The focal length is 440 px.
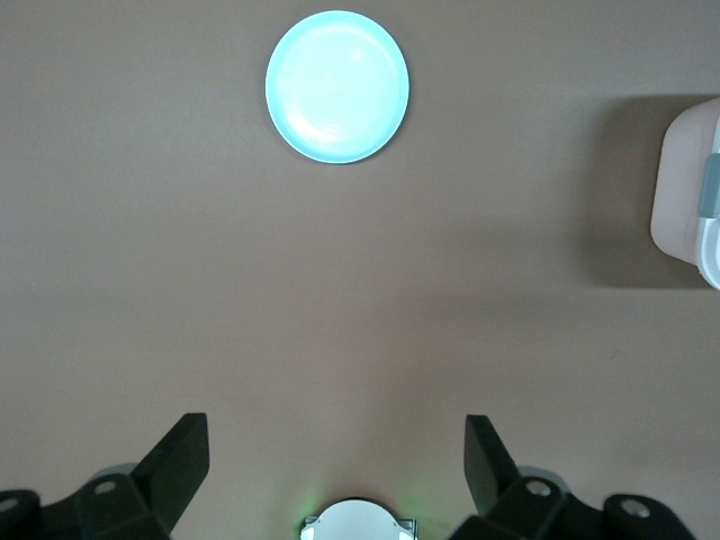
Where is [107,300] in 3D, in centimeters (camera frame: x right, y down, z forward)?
(-38.8, 4.0, 65.6)

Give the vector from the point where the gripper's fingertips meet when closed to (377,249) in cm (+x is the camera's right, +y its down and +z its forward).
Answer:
(3.0, -9.9, 45.7)

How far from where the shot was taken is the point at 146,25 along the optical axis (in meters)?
0.566

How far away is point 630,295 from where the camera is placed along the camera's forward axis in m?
0.622

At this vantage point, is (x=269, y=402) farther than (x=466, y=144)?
Yes

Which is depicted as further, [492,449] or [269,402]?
[269,402]

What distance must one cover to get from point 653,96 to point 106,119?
732 mm

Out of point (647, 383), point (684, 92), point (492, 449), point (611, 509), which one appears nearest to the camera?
point (611, 509)

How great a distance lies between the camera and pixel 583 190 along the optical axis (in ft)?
1.943

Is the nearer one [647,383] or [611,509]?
[611,509]

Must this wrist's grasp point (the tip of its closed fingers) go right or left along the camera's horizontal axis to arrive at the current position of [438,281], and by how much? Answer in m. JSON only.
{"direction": "right", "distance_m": 0.118}

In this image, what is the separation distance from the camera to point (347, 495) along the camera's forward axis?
0.718m

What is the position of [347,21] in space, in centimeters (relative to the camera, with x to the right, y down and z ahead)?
(-2.1, -31.8, 54.4)

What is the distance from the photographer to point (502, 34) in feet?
1.812

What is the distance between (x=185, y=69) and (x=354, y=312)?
404 mm

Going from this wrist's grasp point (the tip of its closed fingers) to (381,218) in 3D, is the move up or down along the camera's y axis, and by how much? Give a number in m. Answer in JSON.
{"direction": "up", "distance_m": 0.141}

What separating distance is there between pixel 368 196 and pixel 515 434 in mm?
434

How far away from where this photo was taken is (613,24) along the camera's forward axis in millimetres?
545

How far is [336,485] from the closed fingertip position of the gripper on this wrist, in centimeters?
61.9

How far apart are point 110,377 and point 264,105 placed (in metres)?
0.484

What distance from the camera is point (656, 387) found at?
2.144 feet

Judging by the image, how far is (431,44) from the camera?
558 mm

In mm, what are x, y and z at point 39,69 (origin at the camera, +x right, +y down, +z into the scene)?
(-436, -277, 584)

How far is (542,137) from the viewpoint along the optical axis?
0.579m

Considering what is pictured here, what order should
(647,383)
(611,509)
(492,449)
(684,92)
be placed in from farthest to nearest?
(647,383), (684,92), (492,449), (611,509)

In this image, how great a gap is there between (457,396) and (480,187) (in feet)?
1.036

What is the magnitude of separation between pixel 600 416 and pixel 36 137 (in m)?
0.922
